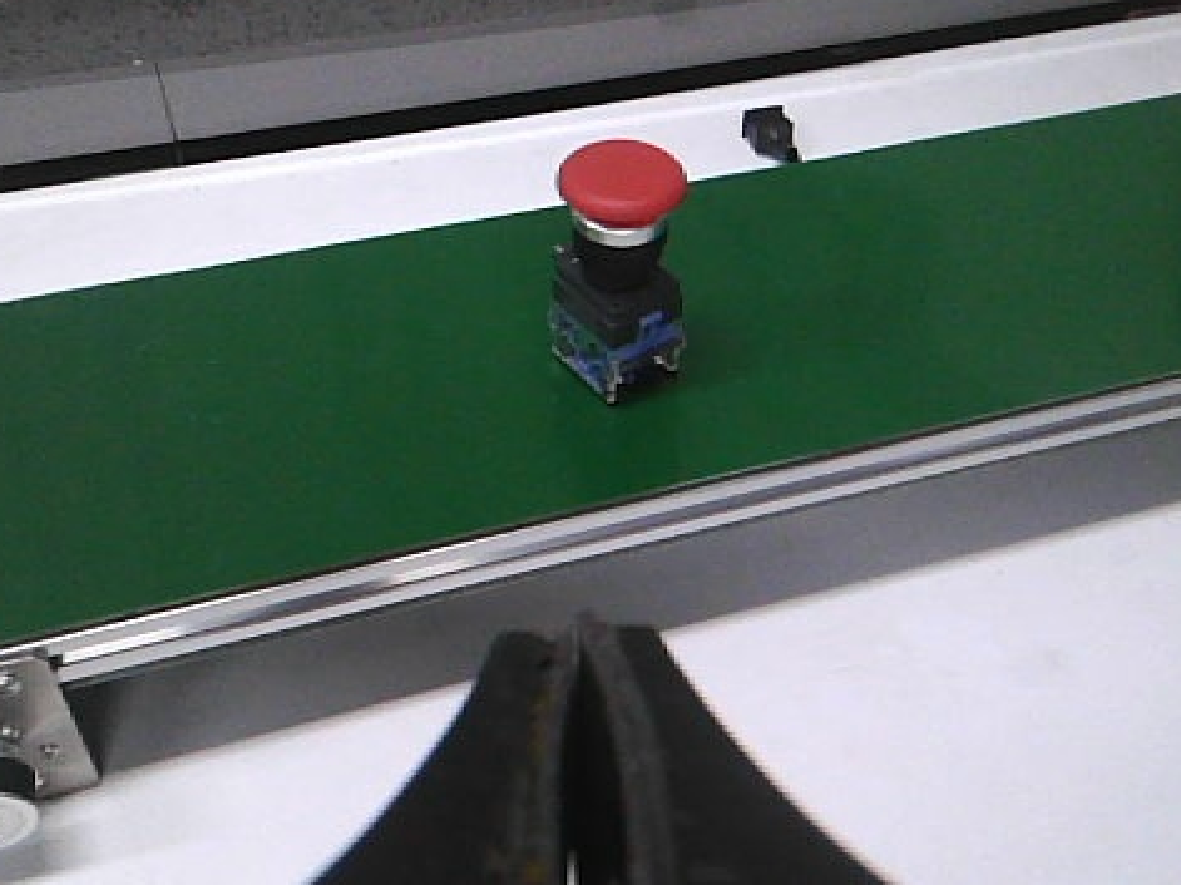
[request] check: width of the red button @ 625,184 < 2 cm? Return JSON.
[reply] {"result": false}
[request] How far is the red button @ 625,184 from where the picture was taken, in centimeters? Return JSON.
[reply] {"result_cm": 34.3}
